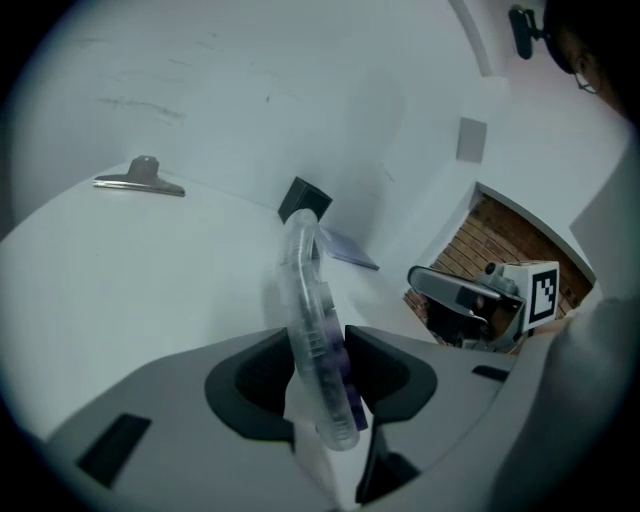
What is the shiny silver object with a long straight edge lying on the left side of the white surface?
A metal bulldog clip.
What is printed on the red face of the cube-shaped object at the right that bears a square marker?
The face is white, with a black-and-white square marker.
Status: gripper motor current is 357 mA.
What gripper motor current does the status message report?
The reported gripper motor current is 357 mA.
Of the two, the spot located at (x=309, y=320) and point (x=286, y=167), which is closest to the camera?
spot located at (x=309, y=320)
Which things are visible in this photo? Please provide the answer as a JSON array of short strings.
["metal bulldog clip", "black box-shaped object", "clear plastic object with purple parts", "gripper jaws", "white table", "white wall", "second device with a square marker", "brown wooden floor", "part of a person's head with glasses"]
